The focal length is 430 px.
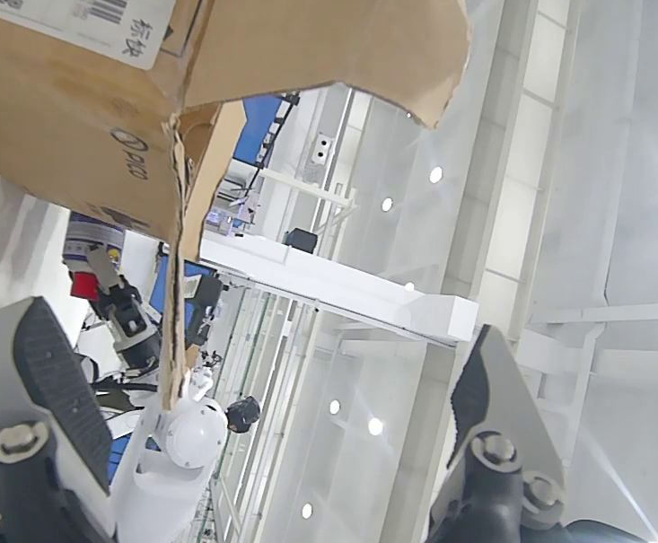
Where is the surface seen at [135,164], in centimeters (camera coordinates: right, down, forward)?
(-10.5, -5.9, 22.8)

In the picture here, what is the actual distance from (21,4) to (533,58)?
21.554ft

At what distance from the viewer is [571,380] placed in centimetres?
482.3

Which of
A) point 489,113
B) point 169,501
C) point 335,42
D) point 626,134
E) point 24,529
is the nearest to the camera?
point 24,529

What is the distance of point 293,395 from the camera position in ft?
21.913

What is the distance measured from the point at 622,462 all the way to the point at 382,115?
17.994 feet

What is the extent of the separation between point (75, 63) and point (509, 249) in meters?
5.806

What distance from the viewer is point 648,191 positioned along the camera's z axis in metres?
4.549

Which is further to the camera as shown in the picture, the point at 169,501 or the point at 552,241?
the point at 552,241

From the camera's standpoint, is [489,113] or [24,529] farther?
[489,113]

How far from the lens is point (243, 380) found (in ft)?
21.730

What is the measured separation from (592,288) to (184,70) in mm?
5445

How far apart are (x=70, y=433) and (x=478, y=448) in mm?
83

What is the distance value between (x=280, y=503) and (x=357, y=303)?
3.572 meters

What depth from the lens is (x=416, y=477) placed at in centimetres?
532.2

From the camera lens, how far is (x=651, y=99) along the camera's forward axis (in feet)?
15.375

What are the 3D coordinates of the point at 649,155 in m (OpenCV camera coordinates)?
(3.141, -1.135, 4.606)

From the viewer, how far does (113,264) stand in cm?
45.4

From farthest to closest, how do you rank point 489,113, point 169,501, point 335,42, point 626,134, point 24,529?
point 489,113
point 626,134
point 169,501
point 335,42
point 24,529

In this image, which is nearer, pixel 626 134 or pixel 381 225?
pixel 626 134

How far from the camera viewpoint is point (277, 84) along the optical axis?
0.153 meters

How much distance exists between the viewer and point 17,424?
7.2 cm

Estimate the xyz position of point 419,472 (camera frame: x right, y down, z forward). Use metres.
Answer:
(1.142, 2.509, 5.311)
